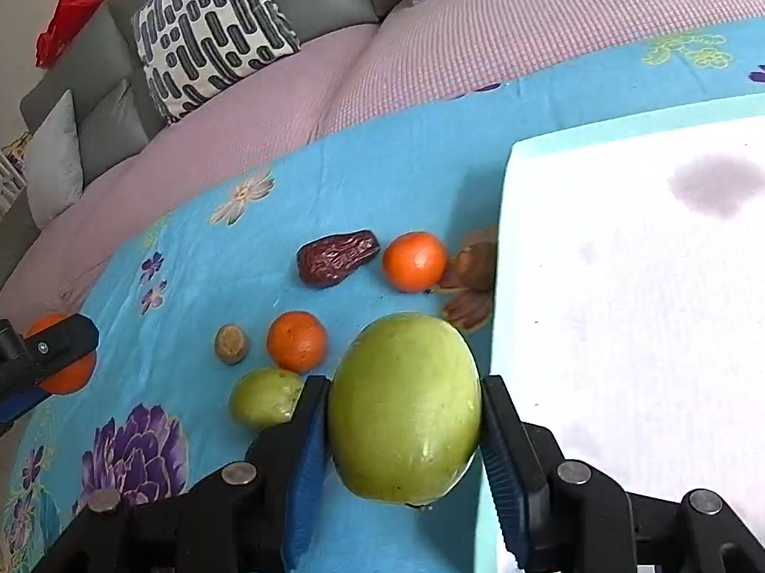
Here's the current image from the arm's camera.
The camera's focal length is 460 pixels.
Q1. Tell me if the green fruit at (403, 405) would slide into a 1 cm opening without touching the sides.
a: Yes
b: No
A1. b

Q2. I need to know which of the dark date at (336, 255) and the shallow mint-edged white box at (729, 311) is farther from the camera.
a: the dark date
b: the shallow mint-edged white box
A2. a

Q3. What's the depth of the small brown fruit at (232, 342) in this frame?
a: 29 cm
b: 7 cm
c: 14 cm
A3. a

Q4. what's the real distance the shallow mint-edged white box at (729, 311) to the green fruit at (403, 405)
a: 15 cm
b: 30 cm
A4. a

